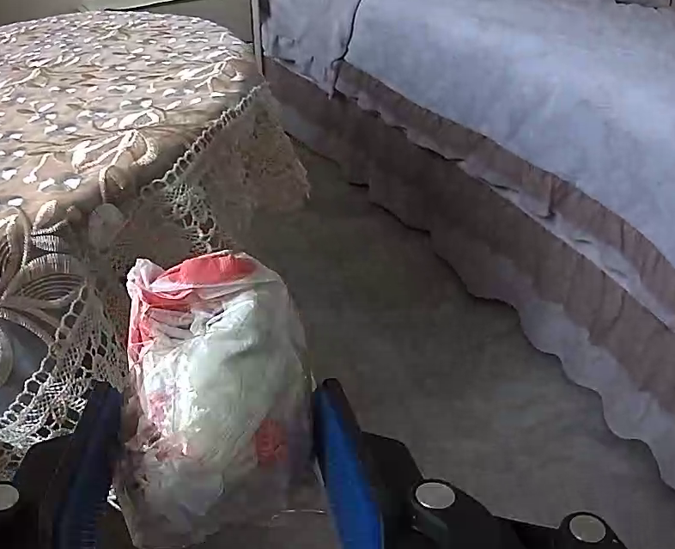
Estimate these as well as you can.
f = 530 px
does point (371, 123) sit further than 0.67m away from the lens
Yep.

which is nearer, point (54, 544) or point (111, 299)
Point (54, 544).

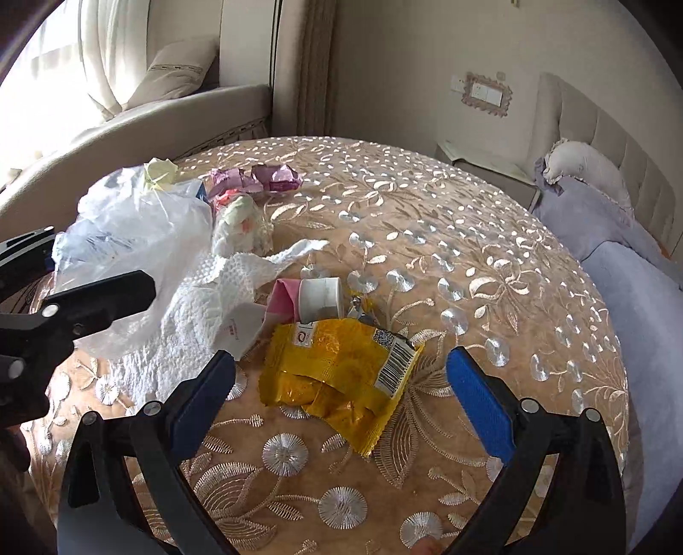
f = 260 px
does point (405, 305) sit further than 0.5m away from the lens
Nope.

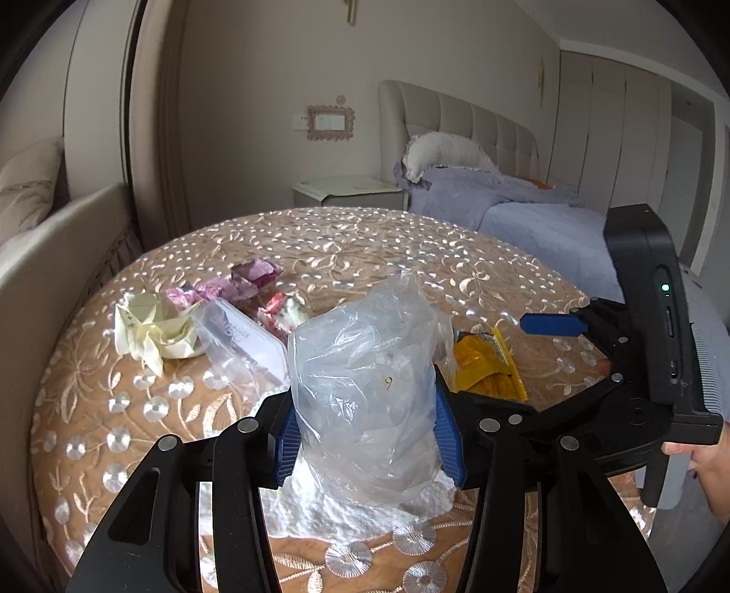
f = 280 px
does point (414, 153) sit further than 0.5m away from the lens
Yep.

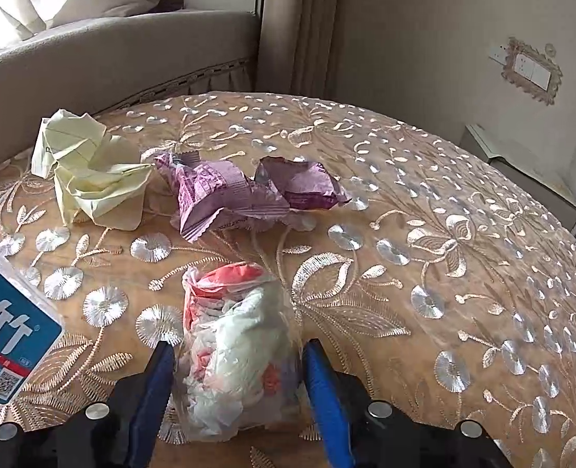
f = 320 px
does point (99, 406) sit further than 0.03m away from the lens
Yep.

